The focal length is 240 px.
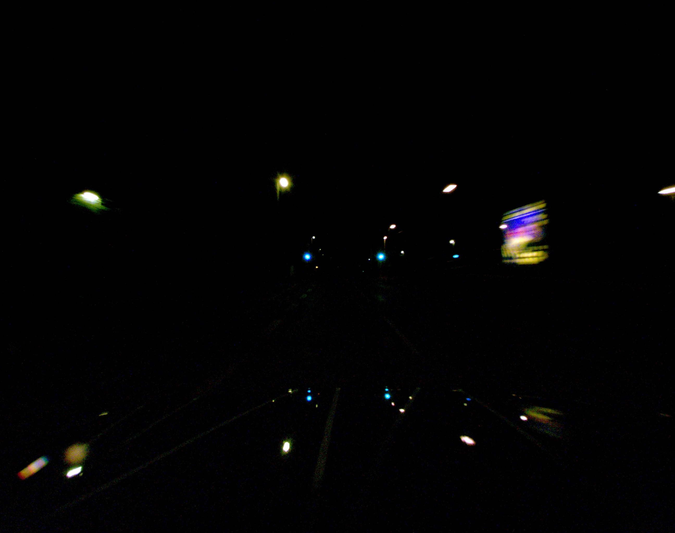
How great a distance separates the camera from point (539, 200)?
570 cm

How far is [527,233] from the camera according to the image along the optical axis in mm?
6086

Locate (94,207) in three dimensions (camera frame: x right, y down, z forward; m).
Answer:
(-16.96, -4.25, 16.44)

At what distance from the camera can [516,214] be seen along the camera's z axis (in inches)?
255

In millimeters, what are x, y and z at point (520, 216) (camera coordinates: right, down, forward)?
(4843, -1407, 6317)

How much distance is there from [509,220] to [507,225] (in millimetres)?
161

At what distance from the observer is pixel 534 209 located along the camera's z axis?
19.3ft

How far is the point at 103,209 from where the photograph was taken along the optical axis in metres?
17.1

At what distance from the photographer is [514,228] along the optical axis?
6.51 metres

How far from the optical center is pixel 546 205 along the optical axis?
218 inches

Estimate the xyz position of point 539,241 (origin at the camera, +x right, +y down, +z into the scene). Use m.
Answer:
(4.82, -0.67, 5.70)

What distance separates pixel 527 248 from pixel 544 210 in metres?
1.00

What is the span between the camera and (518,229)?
6.44 metres

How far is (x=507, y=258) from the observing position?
6.84 metres

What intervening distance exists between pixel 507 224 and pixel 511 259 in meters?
1.02
